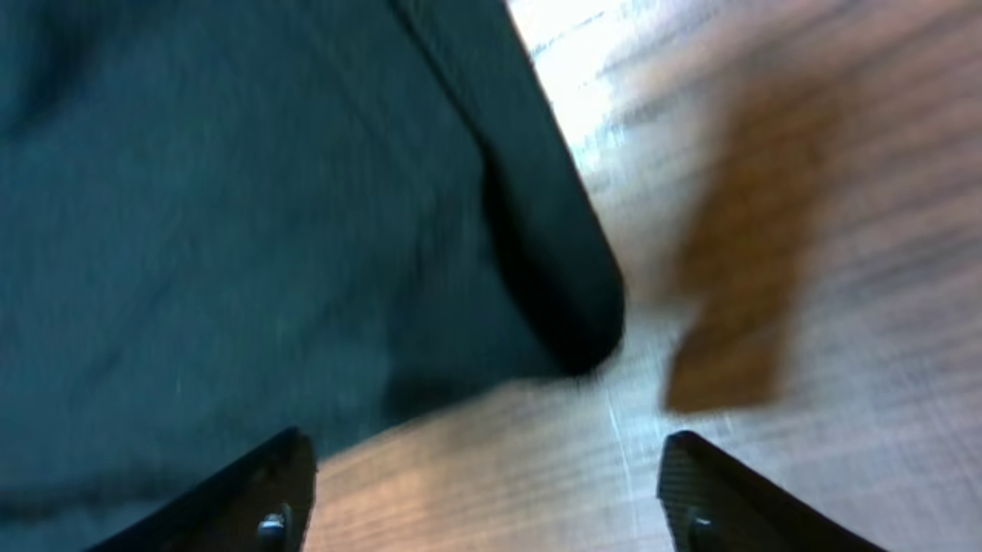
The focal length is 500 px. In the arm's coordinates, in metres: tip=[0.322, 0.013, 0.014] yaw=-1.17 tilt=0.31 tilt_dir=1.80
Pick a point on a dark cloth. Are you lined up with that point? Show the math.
Dark cloth: at (304, 253)
Spot straight below the gripper: (517, 388)
Gap right in the image: about -0.056 m
Gap up in the image: about 0.027 m
Image right, in the arm's axes = (cos(yaw), sin(yaw)) = (cos(-1.17), sin(-1.17)) = (0.390, -0.921)
Image up, in the arm's axes = (-sin(yaw), cos(yaw)) = (0.921, 0.390)
Move = gap right * image right + gap up * image up = -0.056 * (0.390, -0.921) + 0.027 * (0.921, 0.390) = (0.003, 0.062) m
Goal = tip + move = (0.322, 0.013) + (0.003, 0.062) = (0.325, 0.075) m
Distance to move = sqrt(0.003^2 + 0.062^2) = 0.062 m
Lined up (within 0.02 m)? 0.062 >= 0.02, so no
